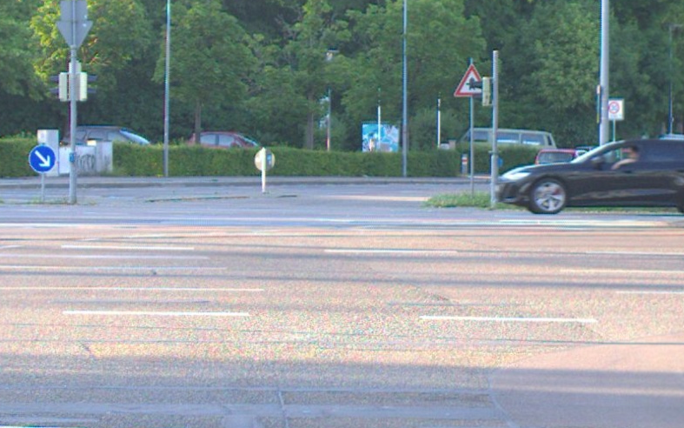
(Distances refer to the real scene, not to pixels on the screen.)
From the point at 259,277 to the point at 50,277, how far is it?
2073 millimetres

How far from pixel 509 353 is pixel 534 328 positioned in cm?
240

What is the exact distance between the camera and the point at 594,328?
25086 millimetres

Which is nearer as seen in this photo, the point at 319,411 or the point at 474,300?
the point at 319,411

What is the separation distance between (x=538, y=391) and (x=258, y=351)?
10.7ft

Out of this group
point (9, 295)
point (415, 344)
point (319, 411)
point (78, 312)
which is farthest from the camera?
point (9, 295)

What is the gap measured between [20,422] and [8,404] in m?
0.85

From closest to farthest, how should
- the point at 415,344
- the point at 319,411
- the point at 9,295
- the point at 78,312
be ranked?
the point at 319,411 → the point at 415,344 → the point at 78,312 → the point at 9,295

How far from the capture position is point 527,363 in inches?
841

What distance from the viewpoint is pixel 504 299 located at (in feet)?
90.5

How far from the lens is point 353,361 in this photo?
2107 cm

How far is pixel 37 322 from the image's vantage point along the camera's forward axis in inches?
950

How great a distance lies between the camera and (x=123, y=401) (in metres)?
17.5

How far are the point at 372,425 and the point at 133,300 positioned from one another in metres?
9.89

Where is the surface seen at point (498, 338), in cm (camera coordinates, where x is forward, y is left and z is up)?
(2364, -124, -98)

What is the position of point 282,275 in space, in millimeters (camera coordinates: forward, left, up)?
(30172, 606, -613)

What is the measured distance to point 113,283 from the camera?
93.8ft

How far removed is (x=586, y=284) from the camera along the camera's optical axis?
1162 inches

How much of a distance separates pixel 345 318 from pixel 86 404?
785cm

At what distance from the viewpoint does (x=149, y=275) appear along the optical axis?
2989cm

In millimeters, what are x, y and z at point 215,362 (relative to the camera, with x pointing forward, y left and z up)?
(20476, 870, -1013)

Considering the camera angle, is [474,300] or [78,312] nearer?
[78,312]
